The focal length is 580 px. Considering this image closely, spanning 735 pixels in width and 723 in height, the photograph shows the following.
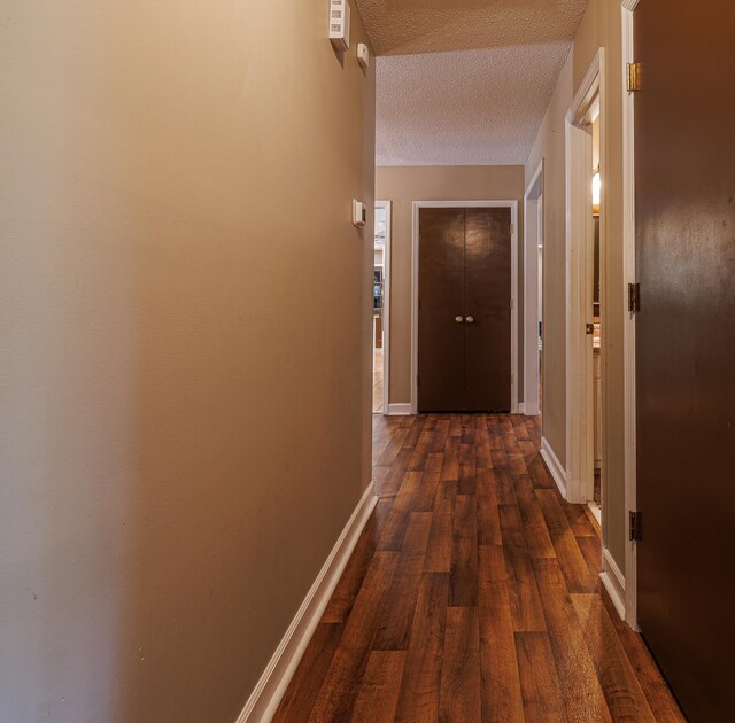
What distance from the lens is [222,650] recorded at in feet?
3.82

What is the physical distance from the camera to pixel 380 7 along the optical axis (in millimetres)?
2670

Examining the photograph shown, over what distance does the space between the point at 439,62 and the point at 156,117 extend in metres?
2.87

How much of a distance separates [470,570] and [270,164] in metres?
1.68

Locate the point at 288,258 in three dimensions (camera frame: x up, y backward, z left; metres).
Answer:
(0.28, -1.60, 0.22)

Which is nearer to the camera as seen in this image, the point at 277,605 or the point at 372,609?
the point at 277,605

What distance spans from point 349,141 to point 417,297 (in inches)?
136

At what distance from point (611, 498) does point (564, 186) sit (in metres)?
1.84

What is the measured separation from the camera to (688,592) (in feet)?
4.59

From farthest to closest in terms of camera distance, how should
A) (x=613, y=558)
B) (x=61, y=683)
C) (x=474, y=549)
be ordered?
(x=474, y=549), (x=613, y=558), (x=61, y=683)

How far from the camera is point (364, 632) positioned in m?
1.81

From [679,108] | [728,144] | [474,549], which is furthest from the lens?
[474,549]

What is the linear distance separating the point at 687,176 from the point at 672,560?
0.97 metres

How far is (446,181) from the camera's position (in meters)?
5.79

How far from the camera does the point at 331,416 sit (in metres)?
2.13

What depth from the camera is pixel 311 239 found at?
6.06 feet

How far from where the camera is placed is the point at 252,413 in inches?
51.8

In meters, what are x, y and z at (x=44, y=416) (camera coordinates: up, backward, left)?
(-0.06, -0.66, 0.37)

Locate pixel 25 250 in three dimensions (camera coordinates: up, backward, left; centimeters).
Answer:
(12, -63, 37)

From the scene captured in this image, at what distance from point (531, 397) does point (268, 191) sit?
479cm

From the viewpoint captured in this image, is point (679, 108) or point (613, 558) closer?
point (679, 108)

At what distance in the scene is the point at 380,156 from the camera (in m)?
5.38

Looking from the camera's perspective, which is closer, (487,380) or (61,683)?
(61,683)
